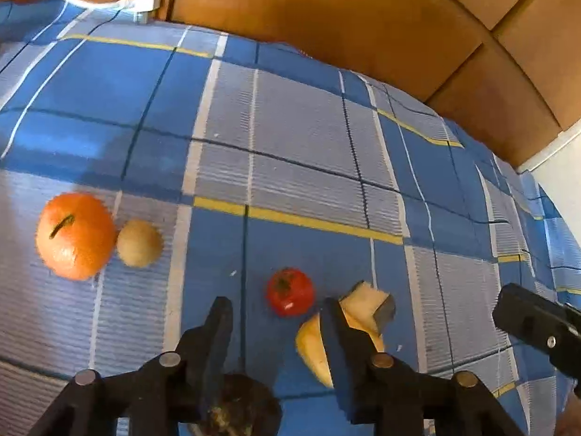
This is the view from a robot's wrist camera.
Which is horizontally closer to the left edge of the image, the glossy red tomato-like fruit at <290, 291> or the dimpled round orange at <74, 235>?
the dimpled round orange

In the camera's image, would moving the glossy red tomato-like fruit at <290, 291> straight to the left head it toward the small dull tan fruit at <139, 243>?
yes

Suppose the dimpled round orange at <74, 235> gets nudged to the left in the picture; would it end up more centred?
no

Suppose the planner mirrors the frame horizontally. Which side, right or left, holds the small dull tan fruit at <139, 243>?
right

